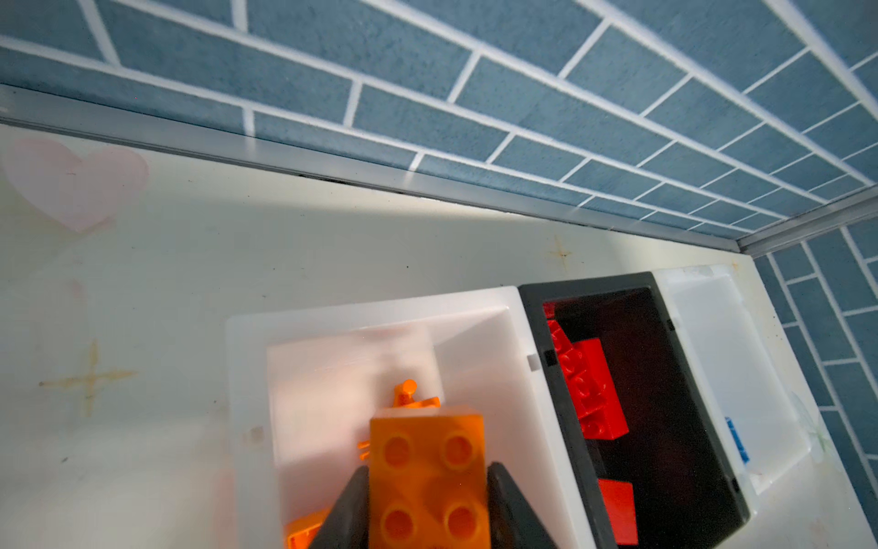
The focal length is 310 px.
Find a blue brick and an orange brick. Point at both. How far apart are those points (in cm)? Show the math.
Blue brick: pixel (388, 115), depth ≈ 21.8 cm
Orange brick: pixel (428, 481), depth ≈ 8.1 cm
Difference in the image plane ≈ 16.7 cm
Depth difference = 21.8 - 8.1 = 13.7 cm
Distance = √(difference in the image plane² + depth difference²) = √(16.7² + 13.7²) = 21.6 cm
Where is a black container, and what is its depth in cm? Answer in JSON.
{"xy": [669, 456], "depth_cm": 19.8}
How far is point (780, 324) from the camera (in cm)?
47.3
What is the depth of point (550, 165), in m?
0.290
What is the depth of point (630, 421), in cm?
21.7
